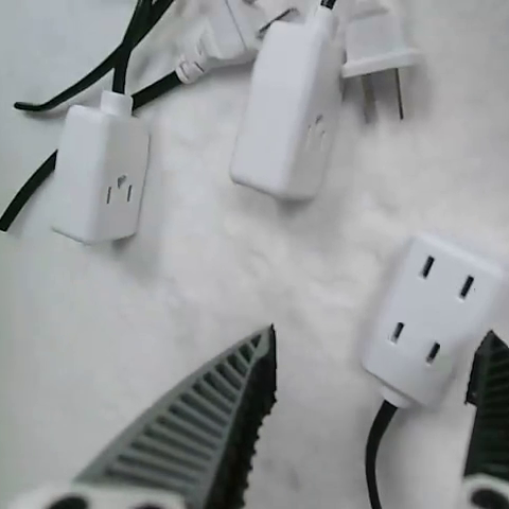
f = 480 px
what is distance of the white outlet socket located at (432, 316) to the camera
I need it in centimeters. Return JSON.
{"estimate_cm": 14}
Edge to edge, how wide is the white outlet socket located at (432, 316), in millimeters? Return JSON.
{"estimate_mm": 28}
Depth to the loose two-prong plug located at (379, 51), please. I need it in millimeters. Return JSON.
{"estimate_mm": 137}
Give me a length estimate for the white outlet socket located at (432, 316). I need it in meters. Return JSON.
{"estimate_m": 0.05}
